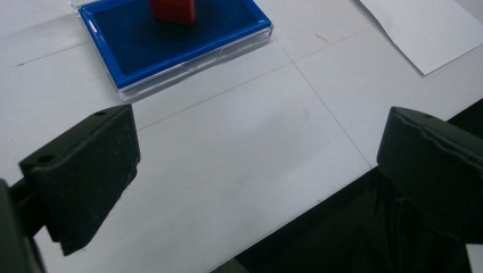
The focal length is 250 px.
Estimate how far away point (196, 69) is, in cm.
20.0
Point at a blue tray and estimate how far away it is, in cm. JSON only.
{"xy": [145, 44], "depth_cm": 18.9}
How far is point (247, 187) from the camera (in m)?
0.169
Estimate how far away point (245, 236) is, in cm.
15.7
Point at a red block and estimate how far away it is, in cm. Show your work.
Position in the image: (173, 14)
Edge pixels: (153, 12), (194, 12)
Size in the image = 194 - 153 = 41 px
Real size ≈ 3.3 cm
Depth = focal length × real size / size in the image = 250 × 3.3 / 41 = 20.1 cm
